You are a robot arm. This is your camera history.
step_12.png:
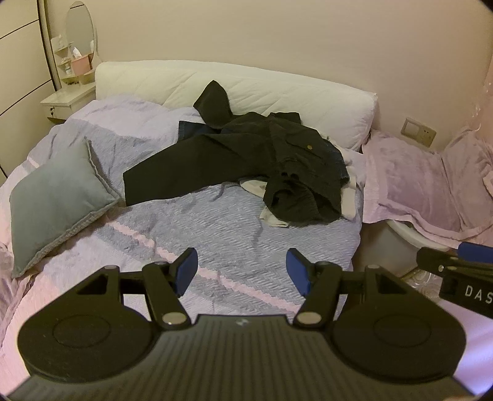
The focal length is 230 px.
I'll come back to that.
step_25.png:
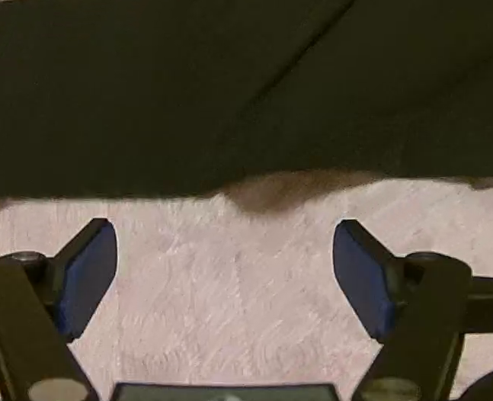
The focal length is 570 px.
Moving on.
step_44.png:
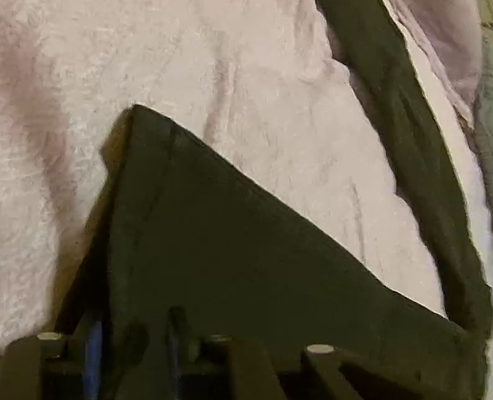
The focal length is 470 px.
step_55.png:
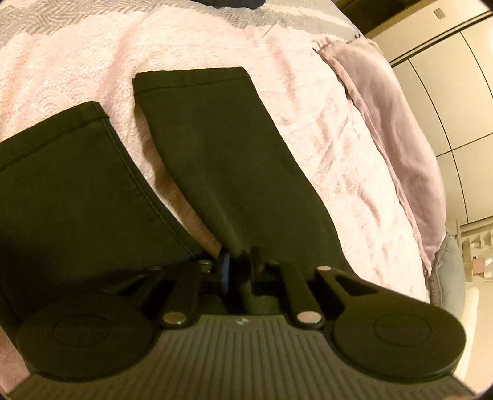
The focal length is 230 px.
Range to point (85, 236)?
approx. 10.7 centimetres
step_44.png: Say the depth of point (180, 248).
approx. 17.8 centimetres
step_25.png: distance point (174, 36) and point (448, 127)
approx. 16.7 centimetres
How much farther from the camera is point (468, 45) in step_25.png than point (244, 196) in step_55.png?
12.0 centimetres
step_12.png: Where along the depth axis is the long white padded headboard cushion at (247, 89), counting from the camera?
approx. 78.3 centimetres
